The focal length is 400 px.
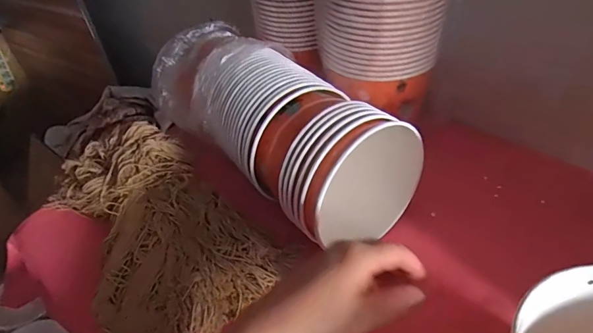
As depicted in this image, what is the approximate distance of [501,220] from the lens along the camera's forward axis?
19.44 inches

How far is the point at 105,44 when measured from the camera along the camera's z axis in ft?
4.39

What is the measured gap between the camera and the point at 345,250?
301 millimetres

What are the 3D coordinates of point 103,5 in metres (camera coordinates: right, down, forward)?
(-0.622, -0.520, 1.285)

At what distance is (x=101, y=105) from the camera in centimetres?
113.1

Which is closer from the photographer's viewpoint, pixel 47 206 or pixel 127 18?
pixel 47 206

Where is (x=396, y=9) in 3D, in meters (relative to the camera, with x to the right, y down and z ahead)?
(0.119, -0.188, 0.476)

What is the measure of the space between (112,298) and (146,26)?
112.2cm

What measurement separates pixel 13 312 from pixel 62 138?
531 millimetres

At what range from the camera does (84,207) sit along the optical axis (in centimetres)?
56.1

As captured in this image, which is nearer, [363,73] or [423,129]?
[363,73]

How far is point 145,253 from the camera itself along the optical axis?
471 millimetres

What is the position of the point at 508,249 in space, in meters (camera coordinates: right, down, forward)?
(0.241, 0.095, 0.452)

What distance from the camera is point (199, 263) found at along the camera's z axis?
44.9 centimetres

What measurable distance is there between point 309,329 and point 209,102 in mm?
363

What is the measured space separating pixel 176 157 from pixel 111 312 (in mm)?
247

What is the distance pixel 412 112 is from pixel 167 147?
1.256 ft

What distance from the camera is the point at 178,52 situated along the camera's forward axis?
66.0 cm

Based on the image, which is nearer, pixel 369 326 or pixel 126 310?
pixel 369 326

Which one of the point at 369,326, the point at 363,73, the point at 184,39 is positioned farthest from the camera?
the point at 184,39

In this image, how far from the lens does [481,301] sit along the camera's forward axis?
0.40 meters

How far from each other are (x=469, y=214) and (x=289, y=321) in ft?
1.08

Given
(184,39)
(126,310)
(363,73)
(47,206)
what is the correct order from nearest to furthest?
(126,310) → (363,73) → (47,206) → (184,39)
